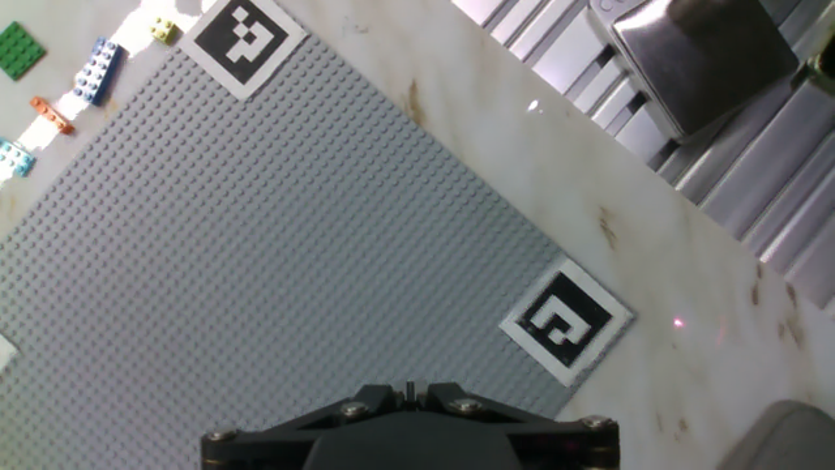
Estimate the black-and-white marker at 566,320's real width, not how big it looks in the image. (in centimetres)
7cm.

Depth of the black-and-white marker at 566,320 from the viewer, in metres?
0.43m.

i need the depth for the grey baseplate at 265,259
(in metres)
0.43m.

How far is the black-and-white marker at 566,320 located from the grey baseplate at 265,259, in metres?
0.22m.

